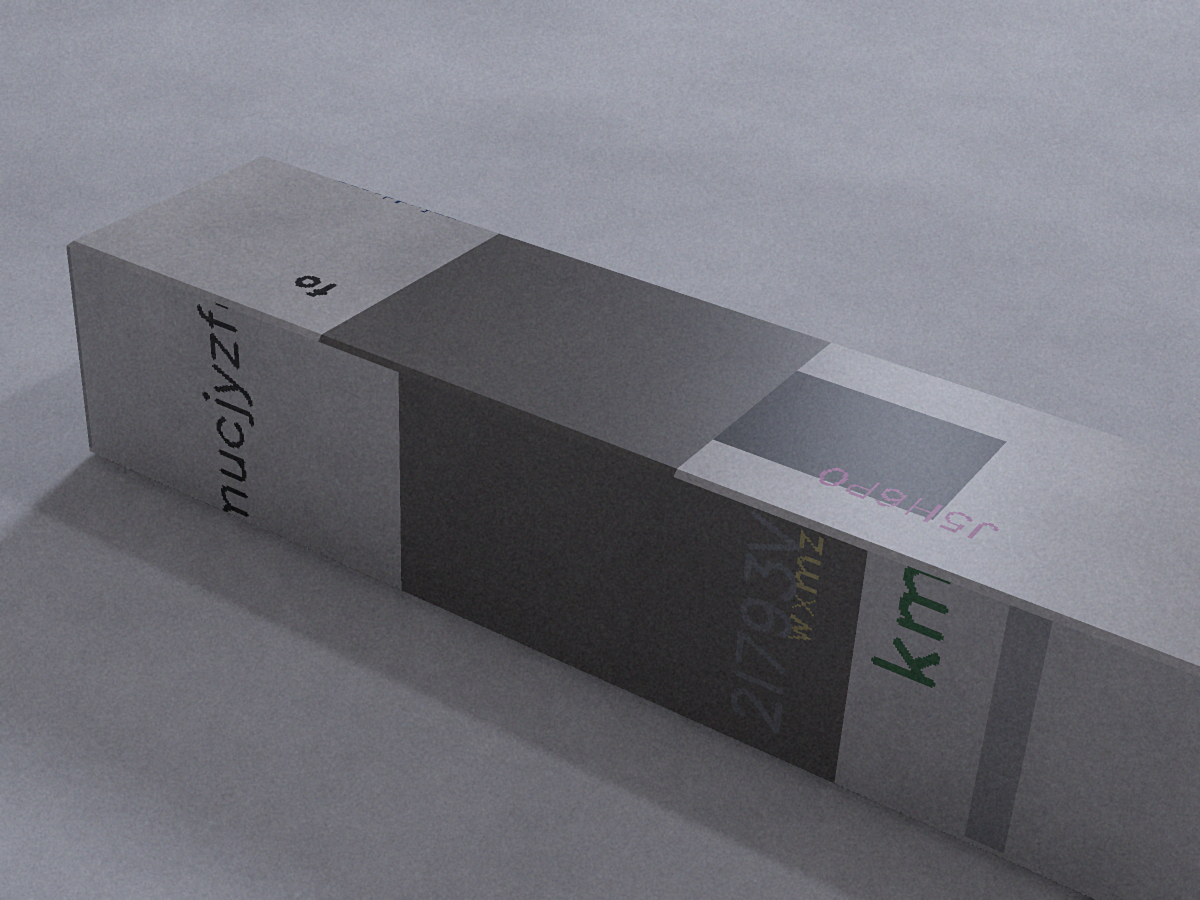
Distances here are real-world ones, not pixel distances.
1. How far apart, point to point, are the spot at (1031, 483) and the spot at (1191, 804)? Answer in a sentence.
The vector from the spot at (1031, 483) to the spot at (1191, 804) has a length of 4.5 centimeters.
2. Is the spot at (797, 21) or is the spot at (1031, 483) the farther one from the camera? Answer in a sentence.
Given the spot at (797, 21) and the spot at (1031, 483), the farther one from the lens is the spot at (797, 21).
3. Is the spot at (69, 385) less than 40 centimeters out from the lens?
Yes.
4. How far into the scene is the spot at (286, 199), counting from the camera? Tell me briefly.
The spot at (286, 199) sits 29.9 centimeters from the camera.
5. Going by depth from the camera, is the spot at (901, 304) the nearer one relative to the spot at (1191, 804)?
No.
6. Give the 3D distance separating the spot at (901, 304) and the spot at (69, 385). Answer in a sentence.
Measured in 3D, the distance from the spot at (901, 304) to the spot at (69, 385) is 15.5 centimeters.
